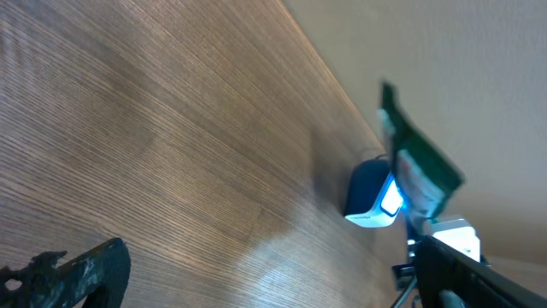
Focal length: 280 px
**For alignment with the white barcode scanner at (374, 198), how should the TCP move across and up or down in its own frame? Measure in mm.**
168 mm right, 196 mm down

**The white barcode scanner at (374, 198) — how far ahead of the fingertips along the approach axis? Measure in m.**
Around 0.31 m

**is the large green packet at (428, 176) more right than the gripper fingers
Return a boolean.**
True

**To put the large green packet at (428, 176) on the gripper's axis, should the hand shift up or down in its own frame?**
Down

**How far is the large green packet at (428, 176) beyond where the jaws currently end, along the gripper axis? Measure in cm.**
Around 16 cm

